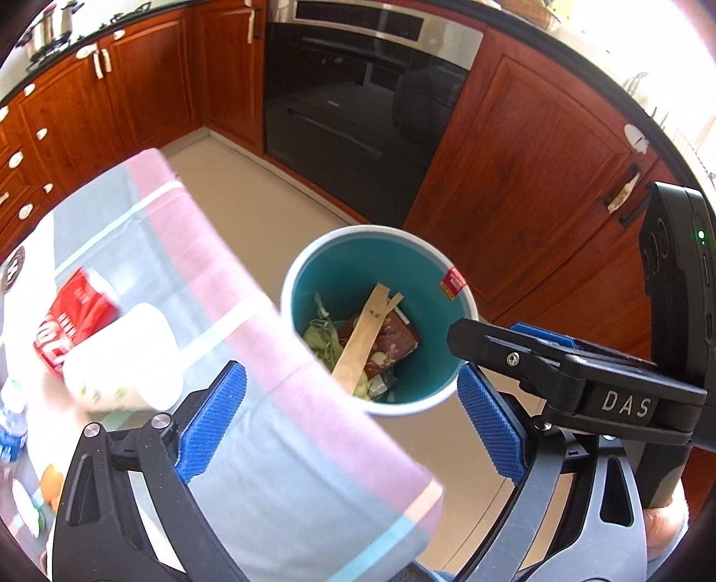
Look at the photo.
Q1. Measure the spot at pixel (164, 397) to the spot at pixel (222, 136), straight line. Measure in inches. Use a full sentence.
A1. The straight-line distance between the spot at pixel (164, 397) and the spot at pixel (222, 136) is 49.3 inches.

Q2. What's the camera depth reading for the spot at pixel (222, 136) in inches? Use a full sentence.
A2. The distance between the camera and the spot at pixel (222, 136) comes out to 39.9 inches.

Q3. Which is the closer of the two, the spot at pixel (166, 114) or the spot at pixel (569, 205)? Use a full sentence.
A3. Checking the spot at pixel (166, 114) against the spot at pixel (569, 205), the one with less depth is the spot at pixel (569, 205).

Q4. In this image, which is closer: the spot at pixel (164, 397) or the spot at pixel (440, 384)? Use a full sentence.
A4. Depth-wise, of the spot at pixel (164, 397) and the spot at pixel (440, 384), the nearer is the spot at pixel (164, 397).

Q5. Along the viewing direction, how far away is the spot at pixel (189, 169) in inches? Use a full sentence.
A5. In this image, the depth of the spot at pixel (189, 169) is roughly 38.6 inches.

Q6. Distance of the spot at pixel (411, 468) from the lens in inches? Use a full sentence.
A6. The spot at pixel (411, 468) sits 6.7 inches from the camera.

